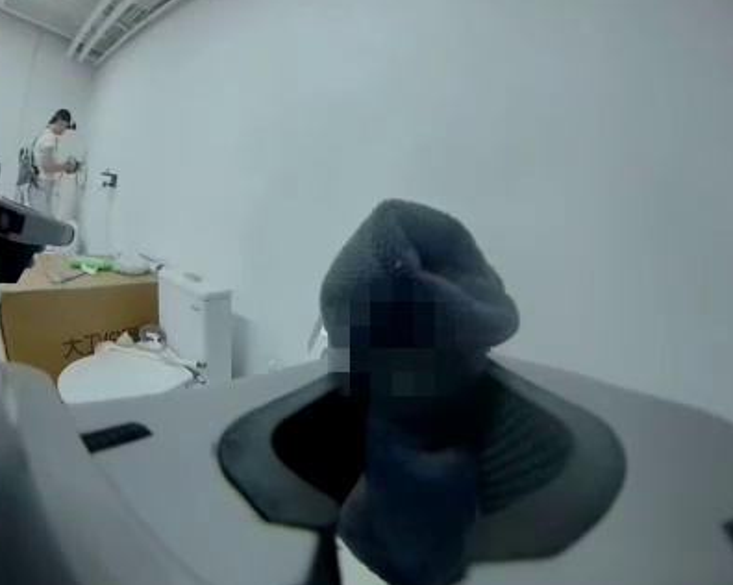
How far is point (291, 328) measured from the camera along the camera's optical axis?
1.022 metres

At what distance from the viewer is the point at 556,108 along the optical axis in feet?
1.730

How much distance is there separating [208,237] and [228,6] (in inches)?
52.56

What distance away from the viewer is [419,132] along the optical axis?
710 millimetres

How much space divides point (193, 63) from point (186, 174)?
2.297 feet

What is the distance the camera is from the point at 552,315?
640mm

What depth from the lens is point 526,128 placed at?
1.892 ft

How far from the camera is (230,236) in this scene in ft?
3.646

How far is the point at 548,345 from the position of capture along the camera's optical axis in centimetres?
65.7

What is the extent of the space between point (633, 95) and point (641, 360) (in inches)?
29.44

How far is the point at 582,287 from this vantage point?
1.950 ft

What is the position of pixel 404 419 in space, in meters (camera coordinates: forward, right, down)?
(0.093, 0.011, 0.042)

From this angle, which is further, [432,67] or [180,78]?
[180,78]

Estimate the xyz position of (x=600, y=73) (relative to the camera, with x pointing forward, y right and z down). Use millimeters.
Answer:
(442, 636, -580)

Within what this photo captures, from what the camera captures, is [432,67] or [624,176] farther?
[432,67]

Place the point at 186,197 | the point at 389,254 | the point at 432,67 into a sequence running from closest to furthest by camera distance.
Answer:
the point at 389,254
the point at 432,67
the point at 186,197

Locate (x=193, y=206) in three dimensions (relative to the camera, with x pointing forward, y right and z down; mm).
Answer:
(1220, -830, -361)

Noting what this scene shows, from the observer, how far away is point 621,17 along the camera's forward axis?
351mm

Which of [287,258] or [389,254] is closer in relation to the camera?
[389,254]

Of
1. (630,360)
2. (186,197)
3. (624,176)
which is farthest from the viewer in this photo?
(186,197)

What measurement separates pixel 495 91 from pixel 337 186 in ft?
1.850

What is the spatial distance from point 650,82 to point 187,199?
187.6 cm

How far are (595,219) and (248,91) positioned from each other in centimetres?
138.3
